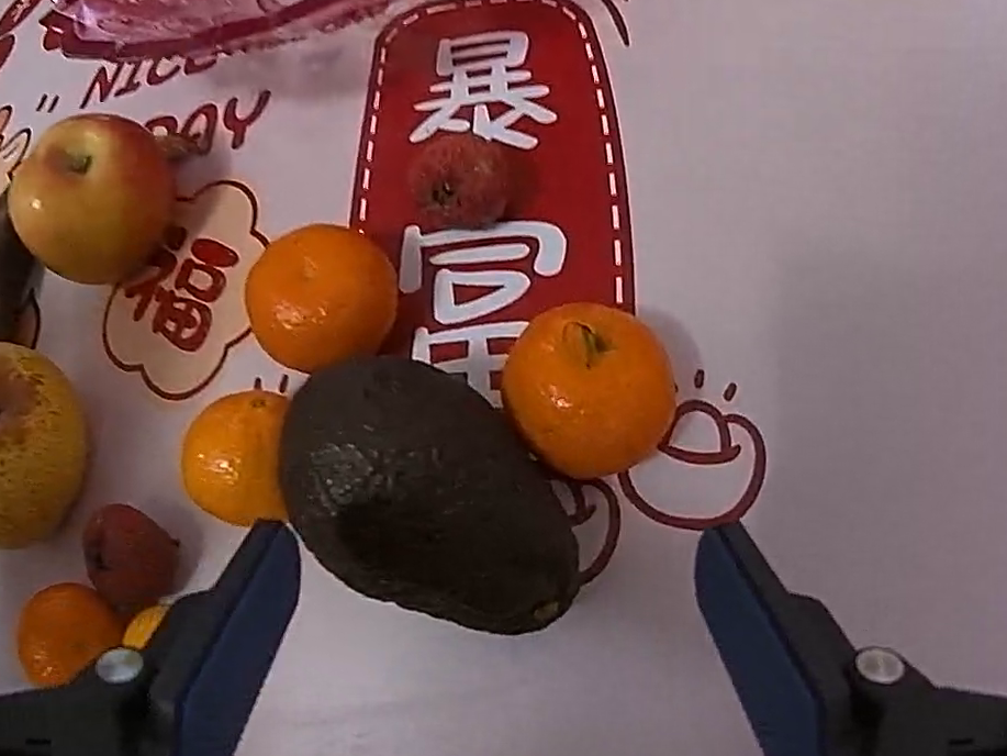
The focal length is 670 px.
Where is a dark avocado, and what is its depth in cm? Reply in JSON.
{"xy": [413, 489], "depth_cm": 14.1}
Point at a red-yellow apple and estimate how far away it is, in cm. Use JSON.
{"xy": [89, 201], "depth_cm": 20.0}
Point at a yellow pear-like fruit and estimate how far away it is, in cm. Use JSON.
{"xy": [3, 425], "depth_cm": 17.0}
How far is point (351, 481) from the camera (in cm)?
14.3
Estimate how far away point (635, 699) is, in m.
0.159
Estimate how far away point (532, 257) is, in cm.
21.3
